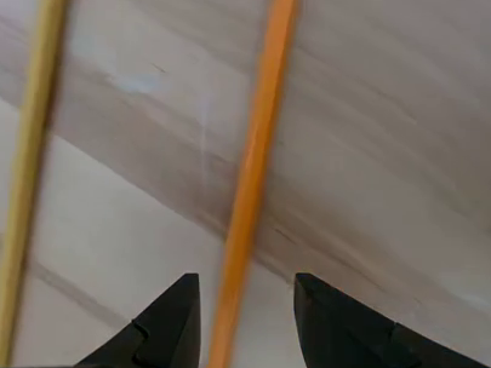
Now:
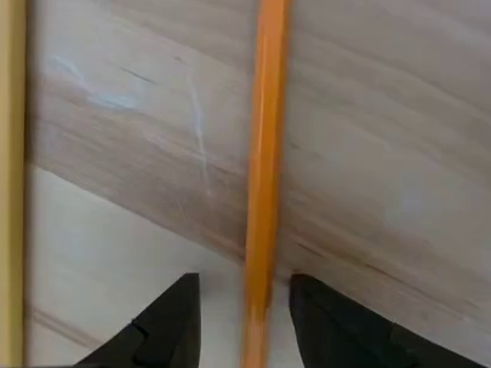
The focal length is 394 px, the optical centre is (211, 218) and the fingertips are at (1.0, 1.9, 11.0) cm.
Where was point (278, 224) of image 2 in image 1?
[260, 211]
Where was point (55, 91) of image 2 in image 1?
[81, 70]
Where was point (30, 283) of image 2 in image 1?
[33, 239]
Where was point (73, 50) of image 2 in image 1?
[101, 37]
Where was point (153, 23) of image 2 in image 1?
[172, 23]
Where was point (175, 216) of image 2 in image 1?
[171, 192]
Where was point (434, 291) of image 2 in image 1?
[387, 285]
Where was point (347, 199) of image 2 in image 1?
[320, 196]
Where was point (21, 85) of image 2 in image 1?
[51, 61]
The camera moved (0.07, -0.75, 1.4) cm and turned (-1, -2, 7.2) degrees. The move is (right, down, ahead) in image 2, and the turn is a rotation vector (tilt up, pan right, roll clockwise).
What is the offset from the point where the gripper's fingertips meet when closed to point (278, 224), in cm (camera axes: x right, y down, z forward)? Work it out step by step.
Same point in image 1: (260, 211)
Lens distortion: small
With the camera's turn undone = (260, 211) rotated by (1, 2, -7.2) degrees = (272, 197)
Shift in y = 197 − 224 = -27 px
Pixels from centre = 197 − 218 = -21 px
Depth = (focal length × move down − pixels from centre × move ahead) / shift = (394 × (-0.75) − (-21) × 1.4) / (-27) = (-295.5 − (-29.4)) / (-27) = -266.1 / (-27) = 9.9 cm
Right of the camera = (x − centre x) × depth / focal length = (278 − 211) × 9.9 / 394 = 1.7 cm
Down from the camera = (y − centre y) × depth / focal length = (224 − 218) × 9.9 / 394 = 0.2 cm
Offset = (right, down, depth) − fingertips = (1.7, 0.2, 9.9) − (1.0, 1.9, 11.0) = (0.7, -1.7, -1.1) cm
If I closed now, would that point be between the fingertips? no
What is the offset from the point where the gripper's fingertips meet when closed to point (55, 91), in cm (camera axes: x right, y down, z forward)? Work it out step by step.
Same point in image 1: (81, 70)
Lens distortion: small
With the camera's turn undone = (81, 70) rotated by (1, 2, -7.2) degrees = (78, 80)
Shift in x = 78 − 55 = 23 px
Pixels from centre = 78 − 211 = -133 px
Depth = (focal length × move right − pixels from centre × move ahead) / shift = (394 × 0.07 − (-133) × 1.4) / 23 = (27.58 − (-186.2)) / 23 = 213.78 / 23 = 9.3 cm
Right of the camera = (x − centre x) × depth / focal length = (55 − 211) × 9.3 / 394 = -3.7 cm
Down from the camera = (y − centre y) × depth / focal length = (91 − 218) × 9.3 / 394 = -3.0 cm
Offset = (right, down, depth) − fingertips = (-3.7, -3.0, 9.3) − (1.0, 1.9, 11.0) = (-4.7, -4.9, -1.7) cm
If I closed now, would that point be between the fingertips? no
